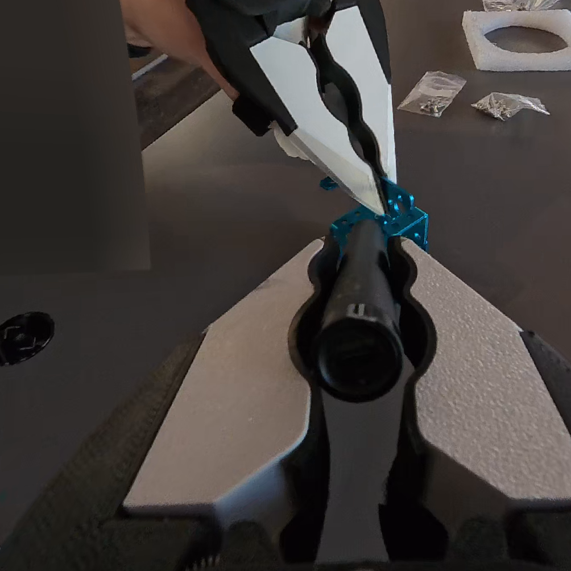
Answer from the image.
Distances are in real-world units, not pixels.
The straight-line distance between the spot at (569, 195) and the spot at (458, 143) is 9.7cm.
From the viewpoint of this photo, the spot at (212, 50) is 21.9cm away.
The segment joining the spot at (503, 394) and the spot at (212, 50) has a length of 20.4cm.
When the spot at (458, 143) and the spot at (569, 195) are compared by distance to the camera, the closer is the spot at (569, 195).
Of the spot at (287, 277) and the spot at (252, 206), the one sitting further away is the spot at (252, 206).
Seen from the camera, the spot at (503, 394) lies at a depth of 7.5cm.
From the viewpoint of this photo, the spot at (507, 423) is 7.0cm away.
